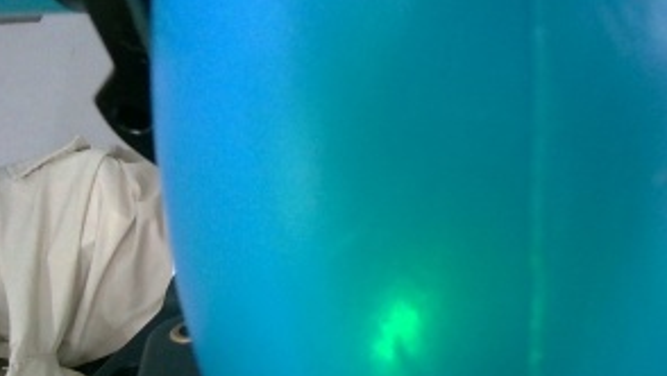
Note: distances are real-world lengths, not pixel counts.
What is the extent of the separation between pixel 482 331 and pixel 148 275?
39.9 centimetres

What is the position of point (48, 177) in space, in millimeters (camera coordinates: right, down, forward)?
(-219, -7, 408)

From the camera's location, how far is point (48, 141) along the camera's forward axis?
2.646ft

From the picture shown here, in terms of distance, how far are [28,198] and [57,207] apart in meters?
0.022

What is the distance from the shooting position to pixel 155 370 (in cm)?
7.2

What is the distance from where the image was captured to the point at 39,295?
38.4 cm

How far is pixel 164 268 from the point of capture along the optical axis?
1.347 feet

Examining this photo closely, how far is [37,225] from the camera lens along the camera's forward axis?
15.48 inches

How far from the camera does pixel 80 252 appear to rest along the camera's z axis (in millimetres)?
395

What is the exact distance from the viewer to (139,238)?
39.9 centimetres

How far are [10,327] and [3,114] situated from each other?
0.578 metres

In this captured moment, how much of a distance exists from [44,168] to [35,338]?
131mm

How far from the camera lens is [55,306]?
389 mm

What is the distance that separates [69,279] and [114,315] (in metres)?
0.053

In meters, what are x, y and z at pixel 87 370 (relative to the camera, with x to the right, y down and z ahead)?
(-0.212, 0.159, 0.445)

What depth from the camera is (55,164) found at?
1.359 ft

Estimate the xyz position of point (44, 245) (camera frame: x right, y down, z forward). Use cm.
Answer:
(-21.4, 4.4, 39.0)
